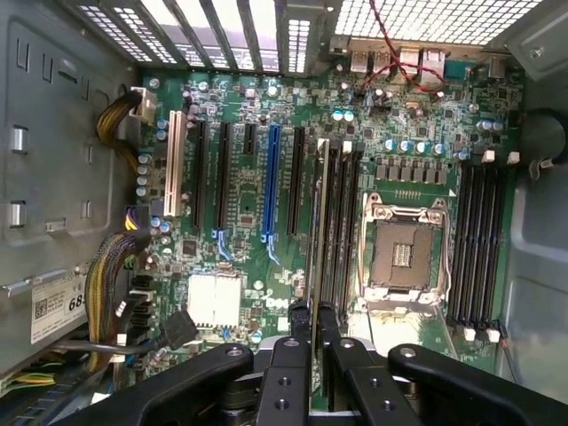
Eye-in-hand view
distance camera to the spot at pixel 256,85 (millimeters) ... 294
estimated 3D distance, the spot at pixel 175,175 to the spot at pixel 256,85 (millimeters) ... 101
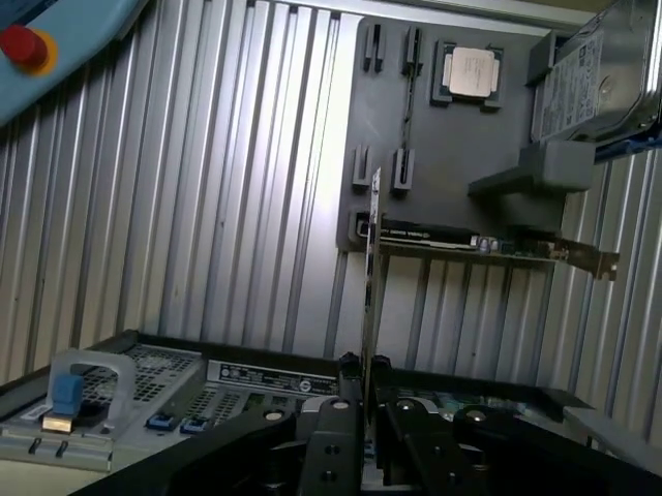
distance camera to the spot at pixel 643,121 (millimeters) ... 236
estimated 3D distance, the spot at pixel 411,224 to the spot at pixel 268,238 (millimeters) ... 137
